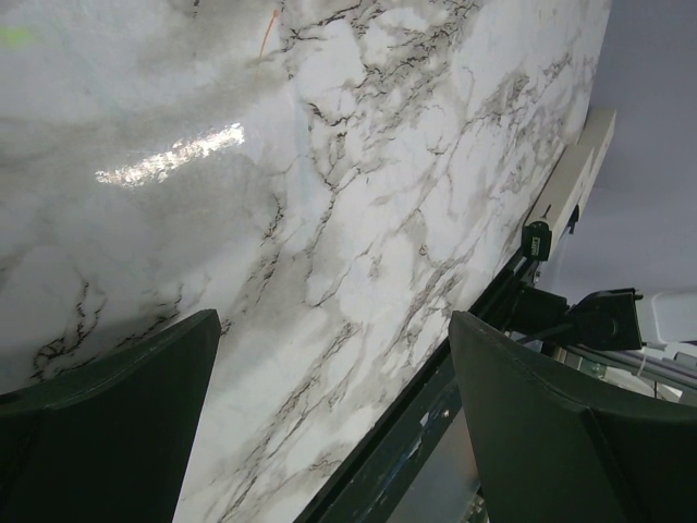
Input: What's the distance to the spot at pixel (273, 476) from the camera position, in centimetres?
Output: Approximately 24 cm
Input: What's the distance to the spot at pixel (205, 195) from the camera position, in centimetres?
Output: Approximately 15 cm
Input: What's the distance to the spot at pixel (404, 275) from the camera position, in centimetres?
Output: Approximately 29 cm
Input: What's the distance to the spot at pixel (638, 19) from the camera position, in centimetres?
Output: Approximately 57 cm
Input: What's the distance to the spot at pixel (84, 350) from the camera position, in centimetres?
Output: Approximately 13 cm
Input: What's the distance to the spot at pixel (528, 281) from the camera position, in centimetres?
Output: Approximately 60 cm
